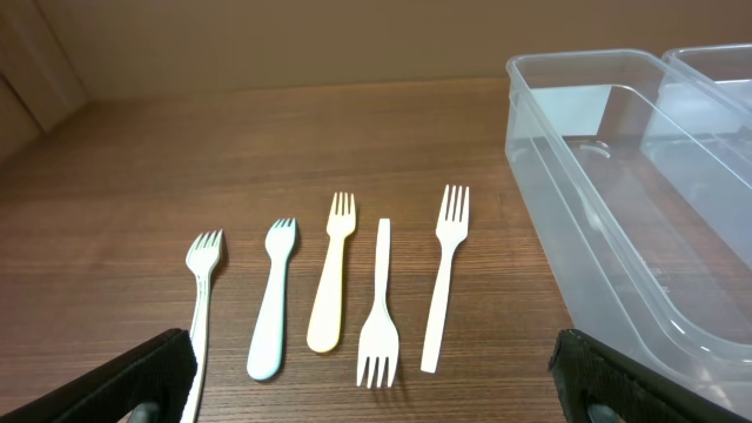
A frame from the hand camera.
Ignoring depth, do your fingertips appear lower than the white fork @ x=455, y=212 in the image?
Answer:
yes
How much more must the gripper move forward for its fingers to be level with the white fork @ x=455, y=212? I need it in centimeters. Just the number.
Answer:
25.1
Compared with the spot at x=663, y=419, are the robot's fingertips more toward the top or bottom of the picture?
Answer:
top
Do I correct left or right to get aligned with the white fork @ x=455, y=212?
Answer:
right
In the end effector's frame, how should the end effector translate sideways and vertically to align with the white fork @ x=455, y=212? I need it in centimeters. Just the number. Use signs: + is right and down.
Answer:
[7.4, 8.5]
